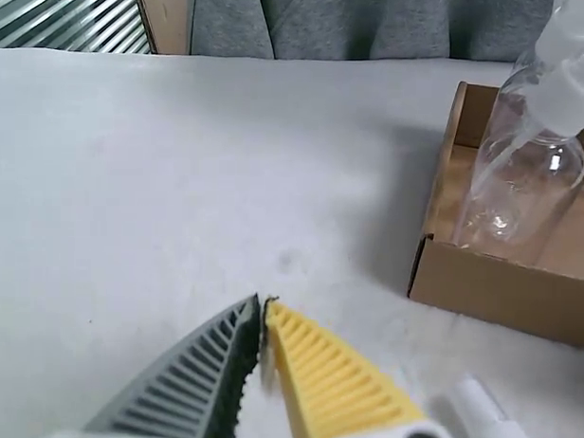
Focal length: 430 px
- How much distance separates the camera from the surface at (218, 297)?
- About 23.3 cm
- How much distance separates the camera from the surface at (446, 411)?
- About 18.9 cm
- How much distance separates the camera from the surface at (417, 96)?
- About 38.0 cm
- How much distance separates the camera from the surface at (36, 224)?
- About 27.6 cm
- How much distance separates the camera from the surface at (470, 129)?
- About 31.8 cm
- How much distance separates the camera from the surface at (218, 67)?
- About 43.1 cm
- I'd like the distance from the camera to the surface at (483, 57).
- About 41.5 cm
